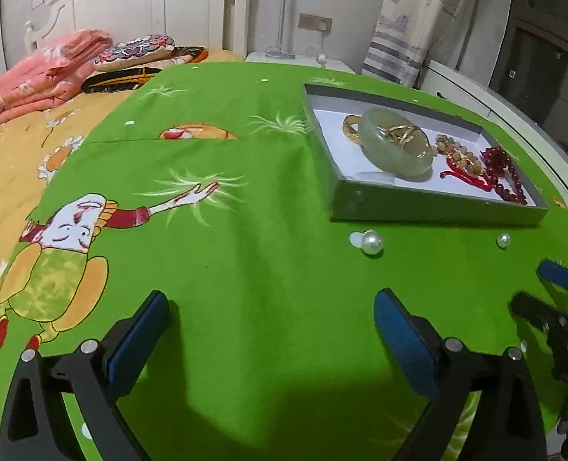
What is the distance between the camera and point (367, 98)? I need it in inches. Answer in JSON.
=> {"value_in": 10}
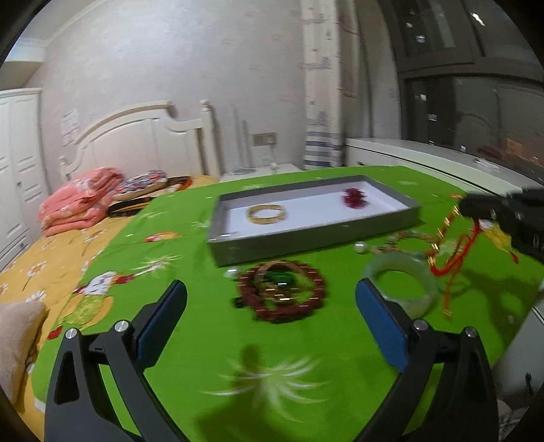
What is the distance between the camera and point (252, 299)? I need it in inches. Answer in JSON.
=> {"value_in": 7}
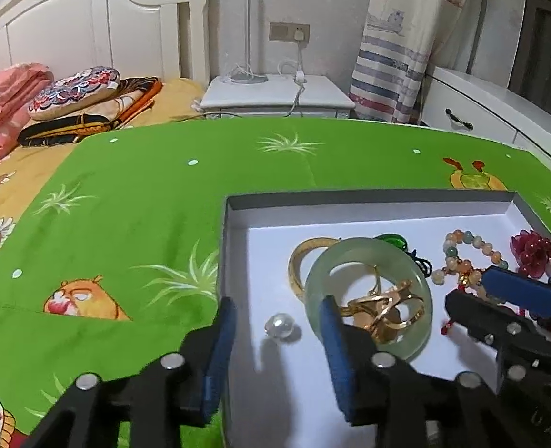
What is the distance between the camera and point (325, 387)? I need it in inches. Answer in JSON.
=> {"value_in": 5}
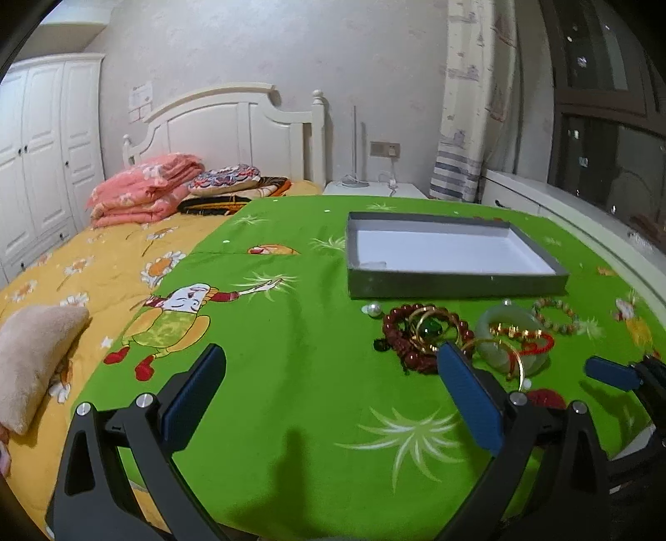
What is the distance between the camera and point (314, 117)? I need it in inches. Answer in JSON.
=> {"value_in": 50}
